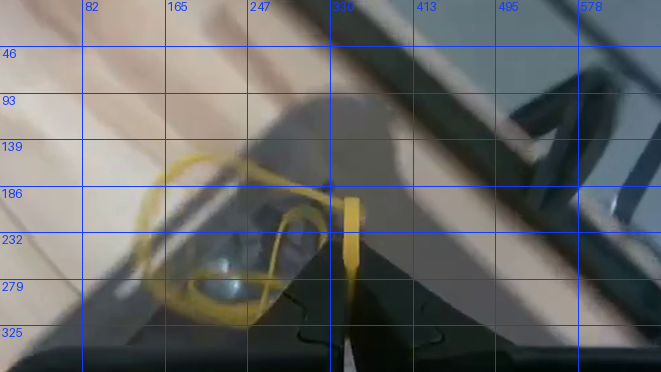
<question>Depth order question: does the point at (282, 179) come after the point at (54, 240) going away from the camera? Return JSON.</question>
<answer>{"estimate": true}</answer>
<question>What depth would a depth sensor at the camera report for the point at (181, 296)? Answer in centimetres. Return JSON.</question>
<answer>{"estimate_cm": 18.5}</answer>
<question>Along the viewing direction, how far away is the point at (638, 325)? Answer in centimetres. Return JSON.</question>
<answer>{"estimate_cm": 24.6}</answer>
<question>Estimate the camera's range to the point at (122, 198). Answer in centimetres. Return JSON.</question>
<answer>{"estimate_cm": 19.0}</answer>
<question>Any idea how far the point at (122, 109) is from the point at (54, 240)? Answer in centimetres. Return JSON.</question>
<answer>{"estimate_cm": 6.7}</answer>
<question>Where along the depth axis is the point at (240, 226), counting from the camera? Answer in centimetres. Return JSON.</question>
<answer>{"estimate_cm": 20.1}</answer>
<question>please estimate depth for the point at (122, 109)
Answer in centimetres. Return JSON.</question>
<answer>{"estimate_cm": 20.1}</answer>
